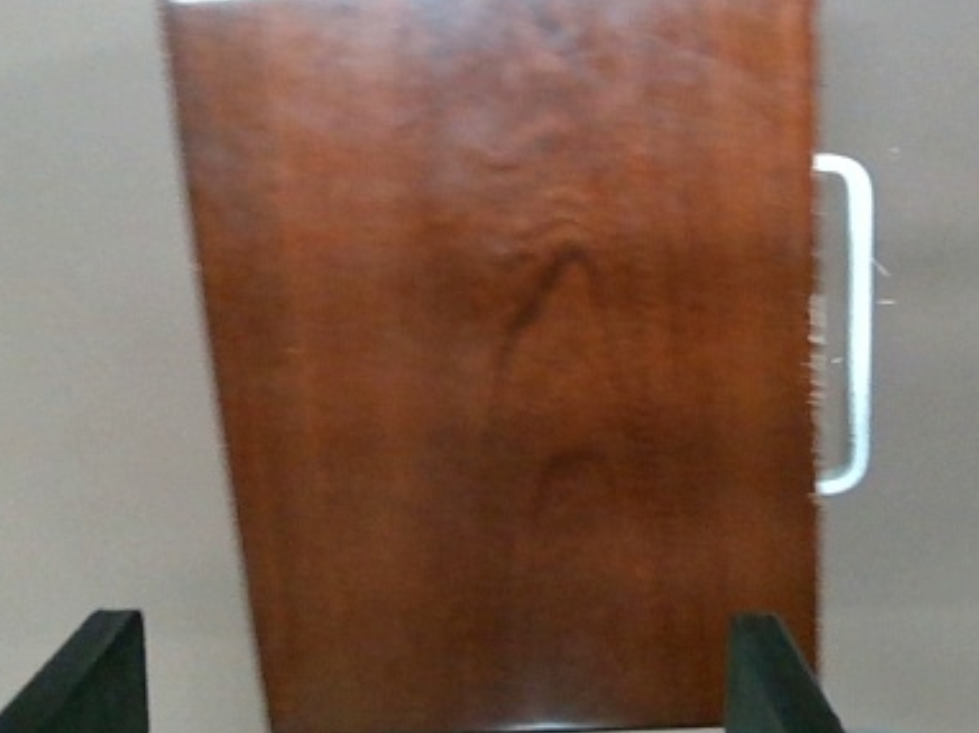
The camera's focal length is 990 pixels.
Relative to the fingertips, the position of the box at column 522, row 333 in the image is higher.
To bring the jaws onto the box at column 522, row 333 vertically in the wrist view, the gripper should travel 1 cm up.
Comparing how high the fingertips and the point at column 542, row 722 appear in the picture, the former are higher.
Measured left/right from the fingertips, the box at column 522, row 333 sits 2 cm to the right.
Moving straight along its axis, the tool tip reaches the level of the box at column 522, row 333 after 25 cm.
